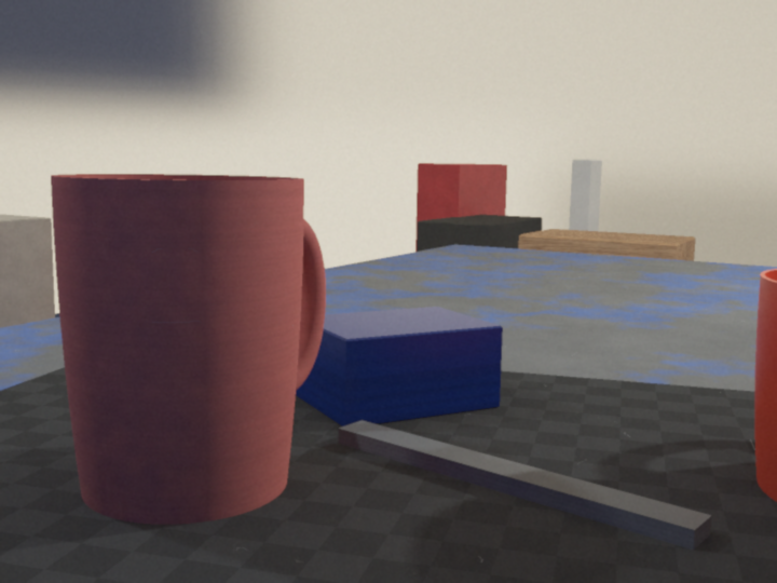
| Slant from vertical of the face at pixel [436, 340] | 0° |
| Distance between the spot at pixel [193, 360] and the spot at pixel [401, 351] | 12.9 cm |
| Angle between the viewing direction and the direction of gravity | 81° |
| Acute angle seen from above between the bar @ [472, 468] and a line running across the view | 40° |
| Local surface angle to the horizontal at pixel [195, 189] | 90° |
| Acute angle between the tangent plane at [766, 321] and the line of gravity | 1° |
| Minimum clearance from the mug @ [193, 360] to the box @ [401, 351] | 1.2 cm |
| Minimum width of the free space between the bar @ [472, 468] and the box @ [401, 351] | 0.9 cm |
